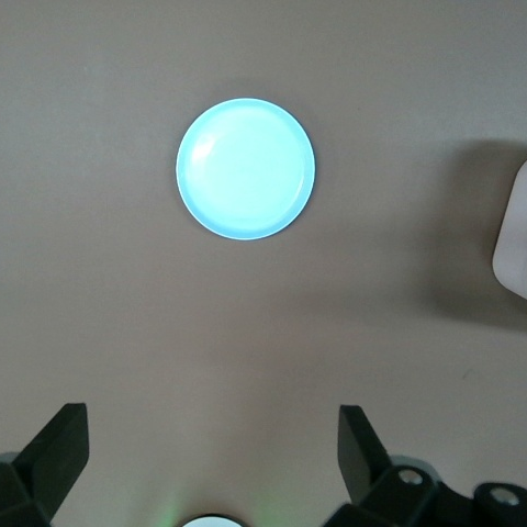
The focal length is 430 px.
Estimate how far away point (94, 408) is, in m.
0.67
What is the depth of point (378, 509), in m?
0.09
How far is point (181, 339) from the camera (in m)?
0.64
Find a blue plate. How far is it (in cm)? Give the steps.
Location: (244, 169)
Opposite edges: (196, 119), (295, 218)
Size in pixels = √((295 - 196)² + (218 - 119)²) = 140 px
Physical size ≈ 18.5 cm
Distance from the camera = focal length · physical size / size in pixels = 430 · 18.5 / 140 = 56.8 cm
